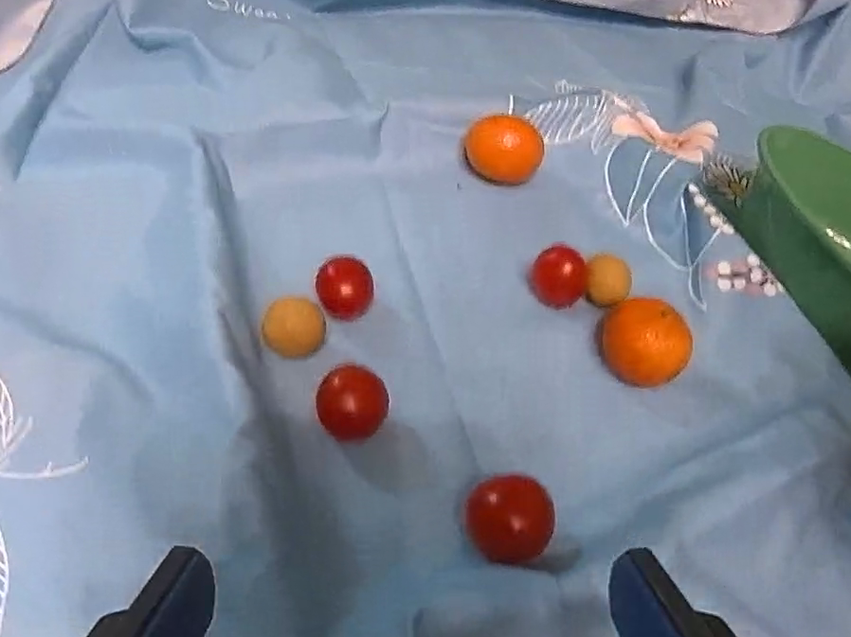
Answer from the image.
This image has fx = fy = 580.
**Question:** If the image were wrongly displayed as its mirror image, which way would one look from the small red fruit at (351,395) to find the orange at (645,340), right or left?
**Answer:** left

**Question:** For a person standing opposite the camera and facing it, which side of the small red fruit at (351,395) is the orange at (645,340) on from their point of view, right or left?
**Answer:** left

